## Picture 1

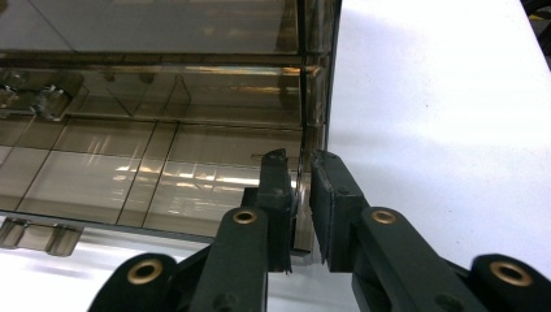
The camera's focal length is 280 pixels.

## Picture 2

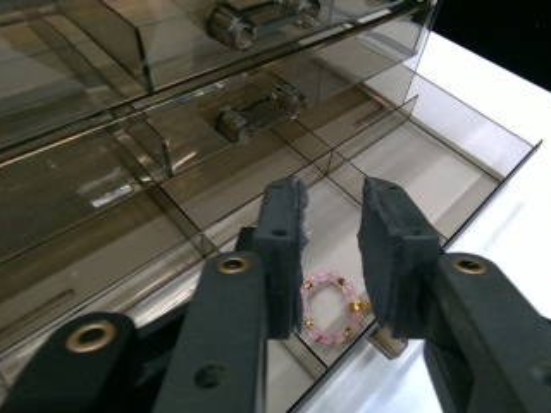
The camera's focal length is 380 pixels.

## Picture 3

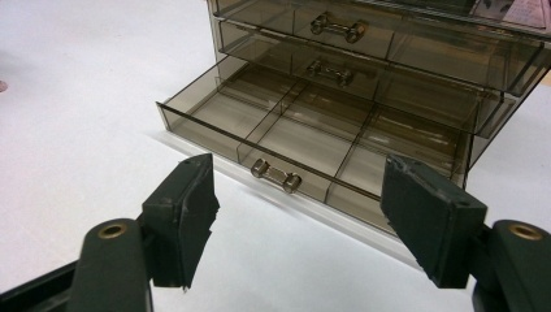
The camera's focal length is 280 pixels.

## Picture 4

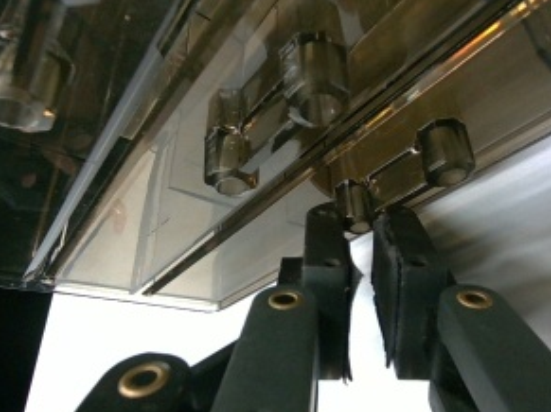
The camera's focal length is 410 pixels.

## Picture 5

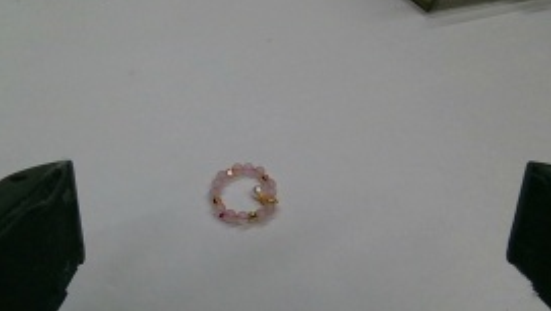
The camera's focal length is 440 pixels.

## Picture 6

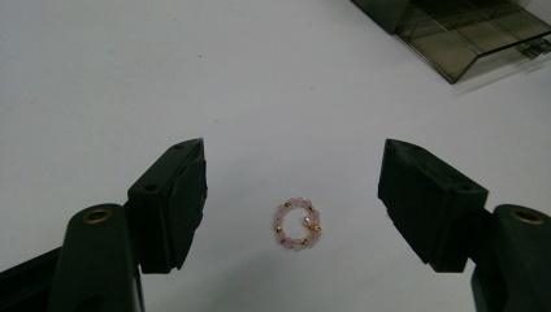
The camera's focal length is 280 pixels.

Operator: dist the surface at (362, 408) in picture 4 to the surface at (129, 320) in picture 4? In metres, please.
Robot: 0.21 m.
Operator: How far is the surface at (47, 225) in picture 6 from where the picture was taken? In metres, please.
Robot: 0.13 m.
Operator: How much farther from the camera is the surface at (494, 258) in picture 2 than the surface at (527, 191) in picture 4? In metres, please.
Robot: 0.08 m.
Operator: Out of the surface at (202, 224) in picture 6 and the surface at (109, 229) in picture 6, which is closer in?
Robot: The surface at (109, 229) in picture 6.
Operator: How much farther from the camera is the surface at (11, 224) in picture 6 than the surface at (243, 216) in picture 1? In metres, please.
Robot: 0.06 m.
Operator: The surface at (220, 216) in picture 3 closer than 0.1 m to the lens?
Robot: Nope.
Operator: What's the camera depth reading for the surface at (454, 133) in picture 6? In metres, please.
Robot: 0.22 m.
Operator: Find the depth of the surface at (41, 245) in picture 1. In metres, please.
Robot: 0.10 m.
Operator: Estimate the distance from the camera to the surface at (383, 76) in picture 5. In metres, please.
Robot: 0.25 m.
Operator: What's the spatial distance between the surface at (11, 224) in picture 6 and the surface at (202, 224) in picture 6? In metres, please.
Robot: 0.09 m.
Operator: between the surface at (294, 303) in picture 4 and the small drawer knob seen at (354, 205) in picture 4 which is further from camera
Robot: The small drawer knob seen at (354, 205) in picture 4.
